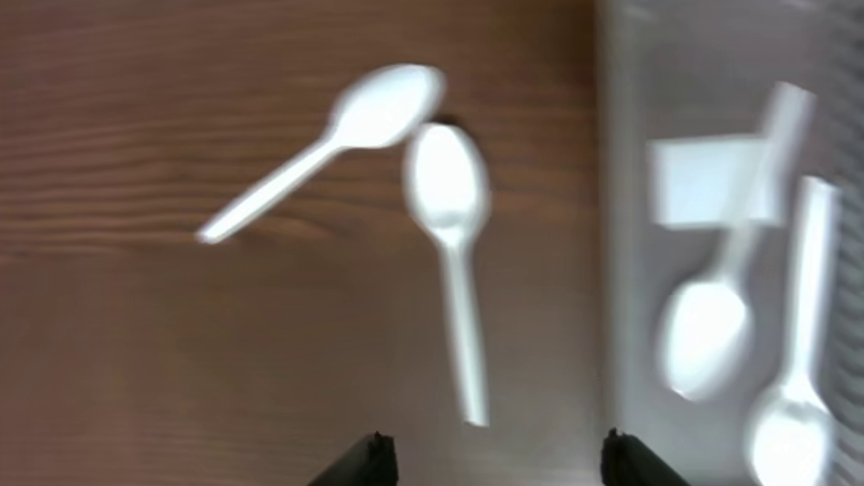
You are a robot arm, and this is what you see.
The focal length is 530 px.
**Question:** On a round trip from its current spot to the handle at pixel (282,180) and back, does the gripper's outbound leg head left in the camera view? Return JSON.
**Answer:** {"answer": "yes"}

**Question:** To reach the handle from the image centre, should the gripper move away from or towards the image's left edge? Return JSON.
**Answer:** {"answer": "towards"}

